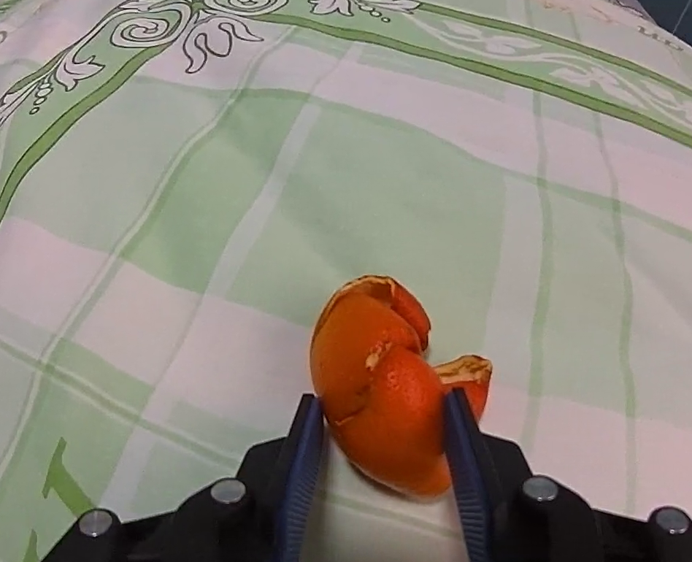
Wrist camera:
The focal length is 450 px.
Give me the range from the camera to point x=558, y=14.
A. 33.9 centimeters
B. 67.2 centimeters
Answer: A
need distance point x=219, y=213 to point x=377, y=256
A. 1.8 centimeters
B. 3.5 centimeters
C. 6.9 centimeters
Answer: C
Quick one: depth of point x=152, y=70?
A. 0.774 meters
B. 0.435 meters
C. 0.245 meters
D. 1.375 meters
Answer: C
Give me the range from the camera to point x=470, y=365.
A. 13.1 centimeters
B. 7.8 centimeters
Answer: A
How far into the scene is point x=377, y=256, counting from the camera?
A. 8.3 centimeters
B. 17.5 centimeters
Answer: B
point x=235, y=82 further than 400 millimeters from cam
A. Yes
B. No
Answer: B
